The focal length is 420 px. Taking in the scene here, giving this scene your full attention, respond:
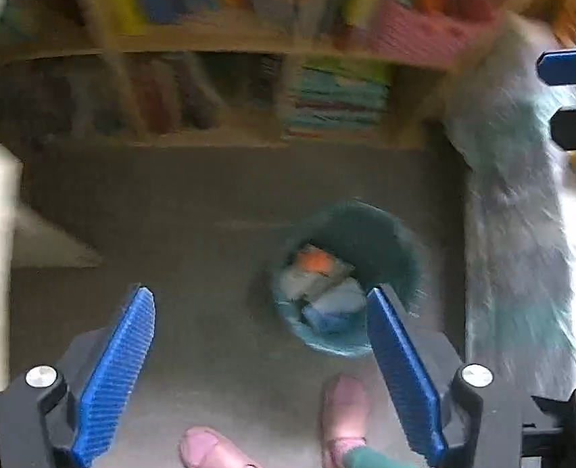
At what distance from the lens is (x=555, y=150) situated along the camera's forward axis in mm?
556

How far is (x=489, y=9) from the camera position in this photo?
51.0cm

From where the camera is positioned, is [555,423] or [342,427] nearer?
[555,423]

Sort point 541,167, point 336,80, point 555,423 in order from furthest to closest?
1. point 336,80
2. point 541,167
3. point 555,423

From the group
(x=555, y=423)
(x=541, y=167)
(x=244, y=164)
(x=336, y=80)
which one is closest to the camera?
(x=555, y=423)

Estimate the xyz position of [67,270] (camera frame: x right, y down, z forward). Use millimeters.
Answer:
(-472, 87, 807)

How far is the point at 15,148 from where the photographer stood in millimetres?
639

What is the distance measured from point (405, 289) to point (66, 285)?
0.681 meters

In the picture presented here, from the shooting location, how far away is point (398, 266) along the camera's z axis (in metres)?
0.700

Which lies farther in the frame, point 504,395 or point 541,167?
point 541,167

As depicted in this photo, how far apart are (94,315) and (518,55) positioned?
0.965m

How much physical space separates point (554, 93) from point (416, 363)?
0.678m

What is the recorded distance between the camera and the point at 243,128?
3.042 ft

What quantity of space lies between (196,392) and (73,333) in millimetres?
288

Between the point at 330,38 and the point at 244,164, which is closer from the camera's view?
the point at 330,38

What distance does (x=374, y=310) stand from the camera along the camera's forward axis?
113 millimetres

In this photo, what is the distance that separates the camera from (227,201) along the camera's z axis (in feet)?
2.967

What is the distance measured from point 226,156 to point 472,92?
55.4 cm

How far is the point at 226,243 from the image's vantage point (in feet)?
2.906

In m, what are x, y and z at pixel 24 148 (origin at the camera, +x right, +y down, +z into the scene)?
(-0.512, -0.158, 0.681)

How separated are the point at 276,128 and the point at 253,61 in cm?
18.4

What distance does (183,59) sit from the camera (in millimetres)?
662

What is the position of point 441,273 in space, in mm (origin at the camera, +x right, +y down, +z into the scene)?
(372, 100, 960)
